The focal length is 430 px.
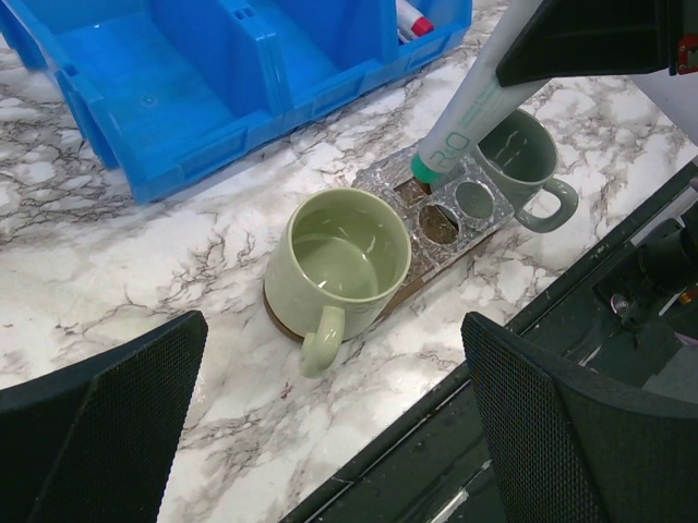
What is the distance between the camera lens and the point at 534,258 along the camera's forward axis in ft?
1.608

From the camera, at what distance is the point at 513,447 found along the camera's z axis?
10.6 cm

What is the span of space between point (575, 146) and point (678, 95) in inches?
9.88

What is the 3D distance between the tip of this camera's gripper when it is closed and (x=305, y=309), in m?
0.155

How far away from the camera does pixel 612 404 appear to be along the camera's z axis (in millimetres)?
69

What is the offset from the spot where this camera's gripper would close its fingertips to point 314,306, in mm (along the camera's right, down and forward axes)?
(-19, 8, 144)

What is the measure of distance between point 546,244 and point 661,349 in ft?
0.573

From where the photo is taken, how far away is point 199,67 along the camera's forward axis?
451mm

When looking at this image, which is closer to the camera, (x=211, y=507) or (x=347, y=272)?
(x=211, y=507)

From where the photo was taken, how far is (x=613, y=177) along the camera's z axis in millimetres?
587

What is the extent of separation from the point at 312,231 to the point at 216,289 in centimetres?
10.1

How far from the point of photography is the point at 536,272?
1.584 feet

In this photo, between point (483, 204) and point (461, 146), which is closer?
point (461, 146)

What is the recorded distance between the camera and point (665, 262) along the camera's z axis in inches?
19.14

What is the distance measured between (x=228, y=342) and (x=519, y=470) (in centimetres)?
29.9

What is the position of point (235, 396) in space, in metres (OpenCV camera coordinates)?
(-0.096, 0.105, 0.347)

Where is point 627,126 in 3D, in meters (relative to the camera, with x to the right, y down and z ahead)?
(0.419, -0.213, 0.644)

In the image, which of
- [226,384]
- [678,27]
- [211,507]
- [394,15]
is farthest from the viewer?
[394,15]

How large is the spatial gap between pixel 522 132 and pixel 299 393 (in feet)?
1.073

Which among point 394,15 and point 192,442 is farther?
point 394,15

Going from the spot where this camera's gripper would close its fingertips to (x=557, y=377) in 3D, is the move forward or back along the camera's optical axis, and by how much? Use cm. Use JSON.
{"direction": "back", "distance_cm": 6.2}

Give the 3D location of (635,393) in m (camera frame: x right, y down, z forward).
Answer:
(0.053, 0.024, 0.079)

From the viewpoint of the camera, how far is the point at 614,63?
20.9 cm

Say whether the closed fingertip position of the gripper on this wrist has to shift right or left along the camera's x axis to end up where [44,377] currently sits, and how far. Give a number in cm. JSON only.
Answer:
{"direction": "left", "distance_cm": 5.9}

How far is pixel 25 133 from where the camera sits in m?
0.386

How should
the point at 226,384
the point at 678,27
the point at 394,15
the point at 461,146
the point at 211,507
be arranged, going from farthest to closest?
the point at 394,15 → the point at 226,384 → the point at 211,507 → the point at 461,146 → the point at 678,27

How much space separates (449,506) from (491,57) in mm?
341
